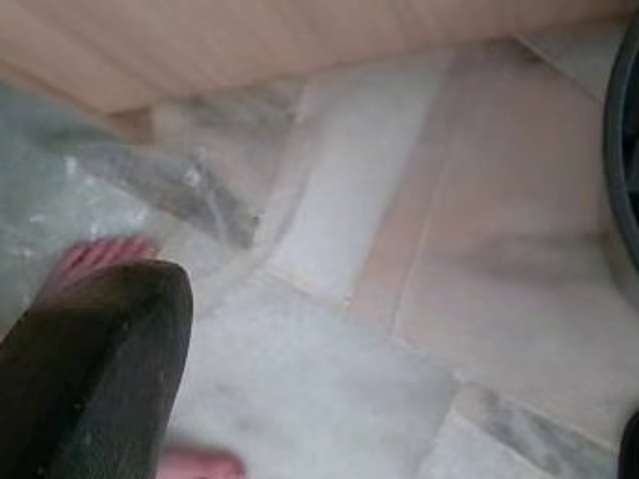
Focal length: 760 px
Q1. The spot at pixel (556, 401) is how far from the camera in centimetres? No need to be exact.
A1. 61

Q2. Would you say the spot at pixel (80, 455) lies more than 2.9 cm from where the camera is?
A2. Yes

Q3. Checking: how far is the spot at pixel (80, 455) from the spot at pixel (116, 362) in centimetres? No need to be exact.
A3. 1

